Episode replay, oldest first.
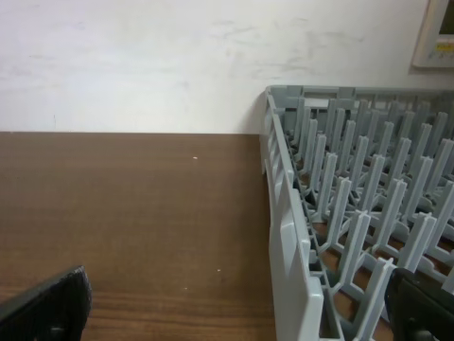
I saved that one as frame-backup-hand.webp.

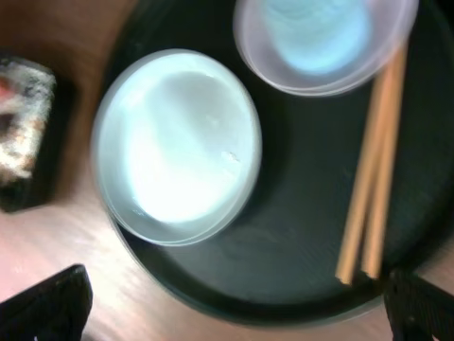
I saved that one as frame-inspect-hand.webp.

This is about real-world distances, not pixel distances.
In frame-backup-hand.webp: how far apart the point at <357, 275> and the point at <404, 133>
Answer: The distance separating the point at <357, 275> and the point at <404, 133> is roughly 0.34 m.
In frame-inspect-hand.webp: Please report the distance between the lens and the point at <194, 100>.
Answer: The depth of the point at <194, 100> is 0.32 m.
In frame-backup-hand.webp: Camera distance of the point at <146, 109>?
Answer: The point at <146, 109> sits 0.61 m from the camera.
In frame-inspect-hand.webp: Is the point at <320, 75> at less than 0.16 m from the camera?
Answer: no
